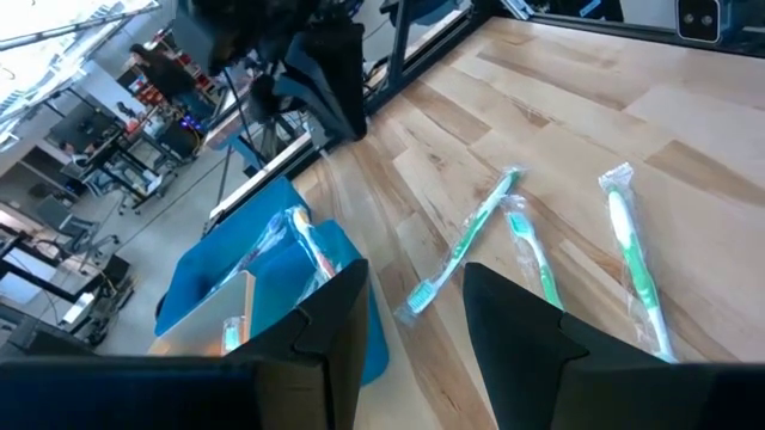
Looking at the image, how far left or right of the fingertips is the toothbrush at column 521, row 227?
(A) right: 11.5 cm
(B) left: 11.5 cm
(A)
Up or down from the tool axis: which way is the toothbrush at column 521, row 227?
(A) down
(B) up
(A)
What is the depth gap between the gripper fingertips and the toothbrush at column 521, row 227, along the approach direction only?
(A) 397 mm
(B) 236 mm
(B)
